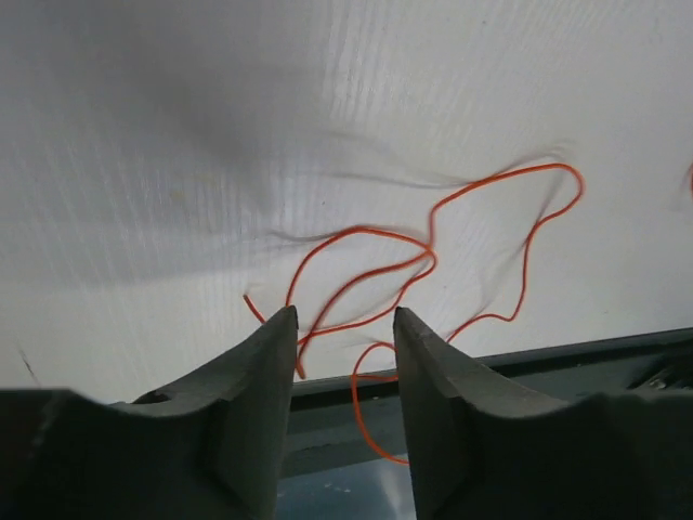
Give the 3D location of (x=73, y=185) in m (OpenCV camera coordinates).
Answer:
(-0.079, -0.023, 0.121)

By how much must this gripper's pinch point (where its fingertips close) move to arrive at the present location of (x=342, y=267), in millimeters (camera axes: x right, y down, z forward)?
(-1, -17, 31)

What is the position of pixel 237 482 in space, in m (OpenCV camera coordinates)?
(-0.018, 0.035, 0.068)

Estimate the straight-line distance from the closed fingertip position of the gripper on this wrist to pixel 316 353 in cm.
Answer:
8.9

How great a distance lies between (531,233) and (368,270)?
0.078m

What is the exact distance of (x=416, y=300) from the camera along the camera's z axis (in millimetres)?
215

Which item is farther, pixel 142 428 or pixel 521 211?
pixel 521 211

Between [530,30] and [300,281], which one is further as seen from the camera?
[300,281]

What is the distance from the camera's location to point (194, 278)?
0.163 metres

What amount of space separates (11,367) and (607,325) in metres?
0.360

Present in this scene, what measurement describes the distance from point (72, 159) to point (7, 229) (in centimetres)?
3.4

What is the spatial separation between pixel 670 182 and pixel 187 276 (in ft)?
0.711

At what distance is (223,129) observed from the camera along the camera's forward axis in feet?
0.393

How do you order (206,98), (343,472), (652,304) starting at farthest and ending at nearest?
1. (343,472)
2. (652,304)
3. (206,98)

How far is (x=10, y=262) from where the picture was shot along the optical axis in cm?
13.5

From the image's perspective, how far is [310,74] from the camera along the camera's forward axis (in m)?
0.114

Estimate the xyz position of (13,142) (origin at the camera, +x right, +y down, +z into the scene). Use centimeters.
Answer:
(-8.6, -3.2, 10.8)

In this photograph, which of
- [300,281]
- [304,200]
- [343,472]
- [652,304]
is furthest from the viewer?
[343,472]

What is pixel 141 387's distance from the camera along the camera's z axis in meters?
0.212

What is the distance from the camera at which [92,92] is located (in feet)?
0.339

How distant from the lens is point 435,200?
16.4cm

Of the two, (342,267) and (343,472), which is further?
(343,472)

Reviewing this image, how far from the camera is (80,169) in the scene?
0.386 feet

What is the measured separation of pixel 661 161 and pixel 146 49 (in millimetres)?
199

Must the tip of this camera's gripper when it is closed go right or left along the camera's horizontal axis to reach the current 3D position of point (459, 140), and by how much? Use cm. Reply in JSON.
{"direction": "right", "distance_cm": 3.9}

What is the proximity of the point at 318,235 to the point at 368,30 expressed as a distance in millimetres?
74

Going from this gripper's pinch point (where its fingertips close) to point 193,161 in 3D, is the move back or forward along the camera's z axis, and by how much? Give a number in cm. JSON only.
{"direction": "back", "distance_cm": 2.4}
